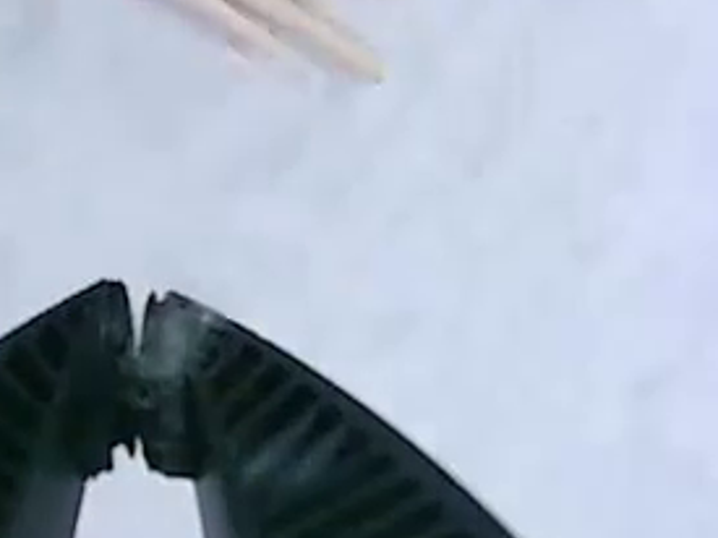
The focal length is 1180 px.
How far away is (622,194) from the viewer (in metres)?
0.28

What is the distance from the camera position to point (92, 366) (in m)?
0.12

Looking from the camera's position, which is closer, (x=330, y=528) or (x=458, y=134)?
(x=330, y=528)

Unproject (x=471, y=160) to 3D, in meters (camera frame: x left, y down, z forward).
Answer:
(-0.024, -0.024, 0.262)

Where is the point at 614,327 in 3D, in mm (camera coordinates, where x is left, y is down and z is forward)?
(-56, 12, 282)

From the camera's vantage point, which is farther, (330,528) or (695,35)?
(695,35)

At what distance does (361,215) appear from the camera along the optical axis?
256mm

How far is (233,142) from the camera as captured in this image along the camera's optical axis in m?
0.24

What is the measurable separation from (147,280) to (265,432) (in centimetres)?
13.9

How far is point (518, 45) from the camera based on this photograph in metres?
0.26

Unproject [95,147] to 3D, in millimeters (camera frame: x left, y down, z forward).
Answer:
(52, -24, 233)

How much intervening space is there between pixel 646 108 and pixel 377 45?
0.213 ft

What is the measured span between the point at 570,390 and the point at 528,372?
1.1 cm

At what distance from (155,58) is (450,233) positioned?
75 millimetres

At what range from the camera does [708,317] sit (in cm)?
29.0

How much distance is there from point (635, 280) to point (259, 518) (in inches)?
7.77

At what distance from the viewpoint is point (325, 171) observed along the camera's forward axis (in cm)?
25.1

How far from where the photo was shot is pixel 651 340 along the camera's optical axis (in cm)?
28.6

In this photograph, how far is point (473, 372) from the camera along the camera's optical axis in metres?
0.27

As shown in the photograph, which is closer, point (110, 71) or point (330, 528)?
point (330, 528)
